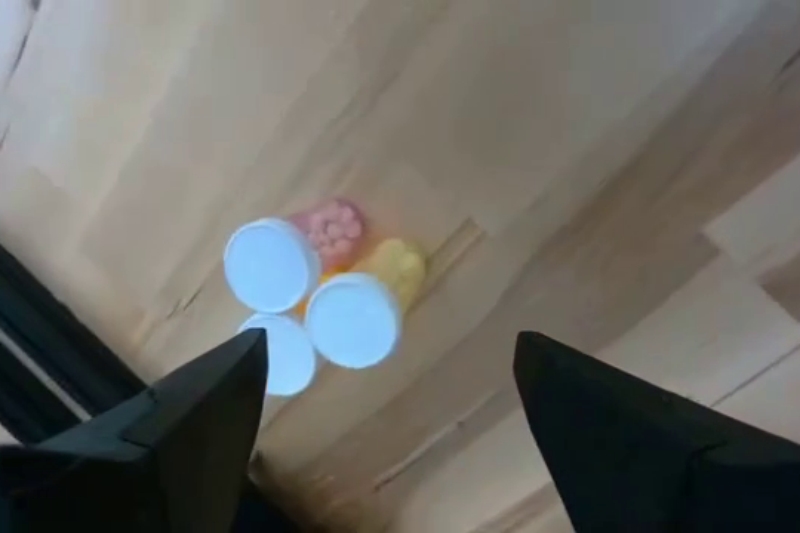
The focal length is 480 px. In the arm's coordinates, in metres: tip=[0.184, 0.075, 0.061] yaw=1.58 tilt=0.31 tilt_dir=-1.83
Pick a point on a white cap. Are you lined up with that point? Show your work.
White cap: pixel (270, 259)
Spot straight below the gripper: (447, 263)
Gap right in the image ≈ -0.044 m
Gap up in the image ≈ 0.013 m
Image right, in the arm's axes = (cos(yaw), sin(yaw)) = (cos(1.58), sin(1.58)) = (-0.009, 1.000)
Image up, in the arm's axes = (-sin(yaw), cos(yaw)) = (-1.000, -0.009)
Move = gap right × image right + gap up × image up = -0.044 × (-0.009, 1.000) + 0.013 × (-1.000, -0.009) = (-0.013, -0.044) m
New position = tip + move = (0.184, 0.075) + (-0.013, -0.044) = (0.171, 0.031) m
Length of the move = √((-0.013)² + (-0.044)²) = 0.046 m
Lined up (within 0.02 m)? 0.046 ≥ 0.02, so no
